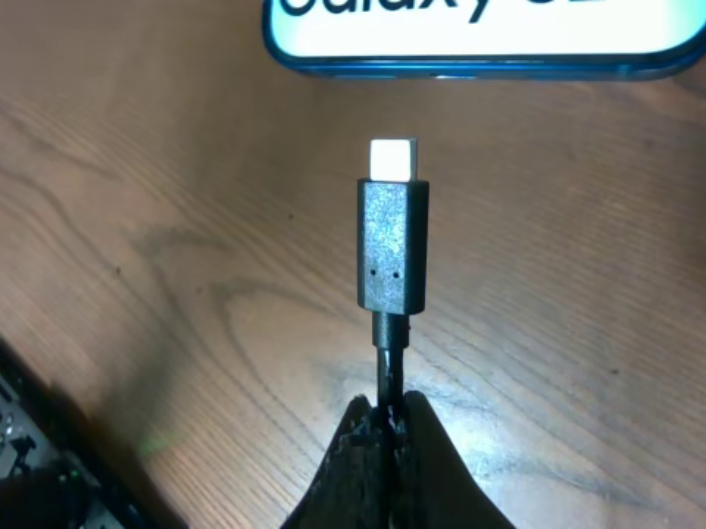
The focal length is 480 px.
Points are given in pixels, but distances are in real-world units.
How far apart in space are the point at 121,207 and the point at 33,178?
0.147 meters

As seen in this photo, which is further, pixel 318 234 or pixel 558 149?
pixel 318 234

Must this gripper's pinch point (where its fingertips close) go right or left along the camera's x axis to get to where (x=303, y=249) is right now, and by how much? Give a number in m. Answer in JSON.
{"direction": "left", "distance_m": 0.038}

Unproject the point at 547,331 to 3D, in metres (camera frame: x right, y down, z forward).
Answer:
(0.104, 0.036, 0.251)

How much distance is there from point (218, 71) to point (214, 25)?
44 mm

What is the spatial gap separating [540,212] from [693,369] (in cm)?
10.6

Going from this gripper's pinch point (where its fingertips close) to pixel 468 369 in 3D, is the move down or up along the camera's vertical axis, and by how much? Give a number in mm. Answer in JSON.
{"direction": "down", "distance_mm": 25}

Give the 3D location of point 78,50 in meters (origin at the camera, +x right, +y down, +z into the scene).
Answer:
(-0.276, -0.216, 0.489)

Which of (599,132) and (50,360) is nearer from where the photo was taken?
(599,132)

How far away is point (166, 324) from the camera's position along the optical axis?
38.5cm

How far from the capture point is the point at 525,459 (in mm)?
248

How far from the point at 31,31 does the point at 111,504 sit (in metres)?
0.502

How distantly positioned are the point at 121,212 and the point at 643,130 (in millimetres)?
402

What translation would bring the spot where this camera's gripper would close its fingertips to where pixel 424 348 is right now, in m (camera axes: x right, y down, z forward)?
(0.038, 0.016, 0.187)

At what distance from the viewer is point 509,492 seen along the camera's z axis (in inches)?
9.83

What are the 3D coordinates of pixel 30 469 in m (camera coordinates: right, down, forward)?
(-0.256, 0.163, 0.388)

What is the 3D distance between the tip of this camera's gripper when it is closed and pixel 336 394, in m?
0.217

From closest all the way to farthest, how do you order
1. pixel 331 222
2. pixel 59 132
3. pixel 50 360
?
1. pixel 331 222
2. pixel 50 360
3. pixel 59 132

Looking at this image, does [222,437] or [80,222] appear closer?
[222,437]

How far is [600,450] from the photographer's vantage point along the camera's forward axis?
9.13 inches

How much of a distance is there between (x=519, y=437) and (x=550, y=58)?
226mm

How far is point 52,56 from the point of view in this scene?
50.9 centimetres

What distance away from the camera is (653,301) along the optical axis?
229mm

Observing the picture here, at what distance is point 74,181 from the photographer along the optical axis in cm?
46.5

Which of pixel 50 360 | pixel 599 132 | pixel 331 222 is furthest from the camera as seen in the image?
pixel 50 360

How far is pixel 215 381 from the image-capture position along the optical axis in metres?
0.354

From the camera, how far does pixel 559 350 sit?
0.247 meters
